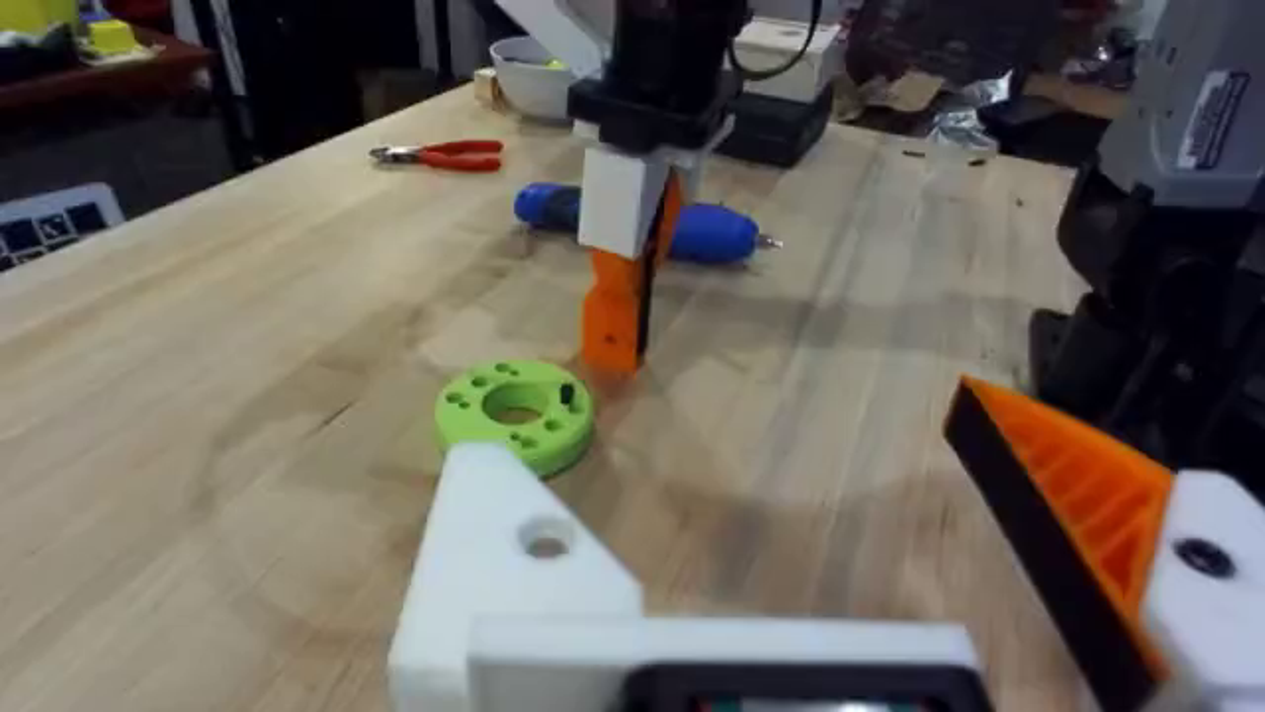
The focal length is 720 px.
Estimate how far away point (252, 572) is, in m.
0.33
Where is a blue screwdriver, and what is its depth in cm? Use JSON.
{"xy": [718, 238], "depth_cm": 56.4}
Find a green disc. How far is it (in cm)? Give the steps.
Pixel: (516, 404)
Endpoints: (443, 391), (591, 433)
Apparent size = √((591 - 443)² + (433 - 391)²) = 154 px
Real size ≈ 8.8 cm
Distance = focal length · real size / apparent size = 720 · 8.8 / 154 = 41.1 cm
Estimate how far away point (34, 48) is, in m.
1.17
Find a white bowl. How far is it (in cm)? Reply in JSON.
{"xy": [534, 86], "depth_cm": 79.4}
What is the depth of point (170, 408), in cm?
41.2
